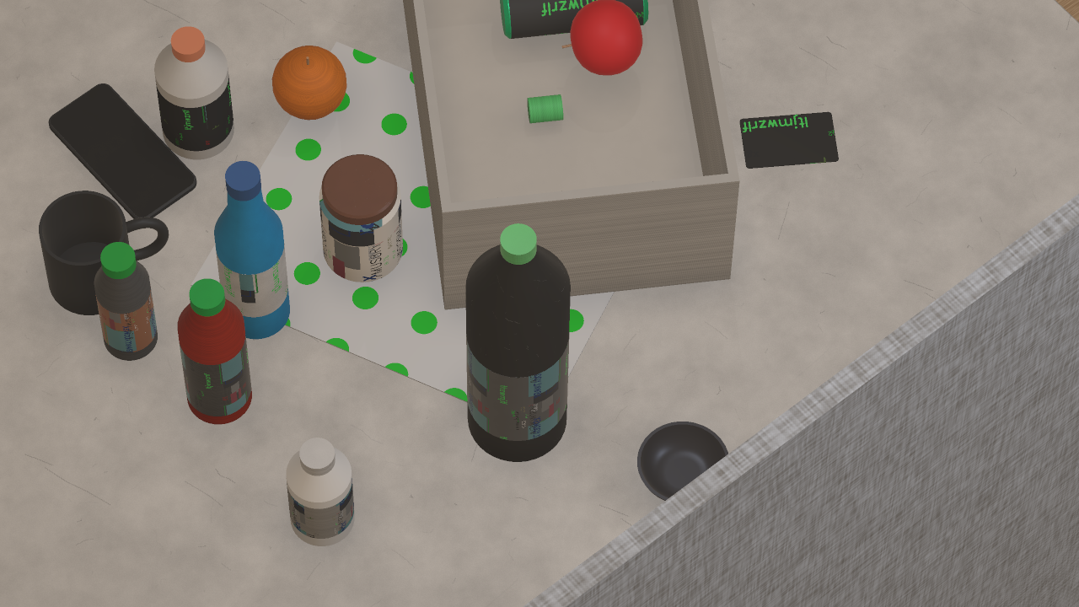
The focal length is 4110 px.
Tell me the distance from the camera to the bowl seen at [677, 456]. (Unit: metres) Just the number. 3.63
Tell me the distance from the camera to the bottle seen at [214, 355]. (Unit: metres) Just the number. 3.53
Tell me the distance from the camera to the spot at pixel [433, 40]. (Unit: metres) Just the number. 3.84
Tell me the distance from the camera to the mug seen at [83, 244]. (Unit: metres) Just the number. 3.73
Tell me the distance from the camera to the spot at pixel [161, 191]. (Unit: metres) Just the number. 3.75
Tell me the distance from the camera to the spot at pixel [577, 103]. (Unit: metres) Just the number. 3.81
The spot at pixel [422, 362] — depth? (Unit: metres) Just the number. 3.67
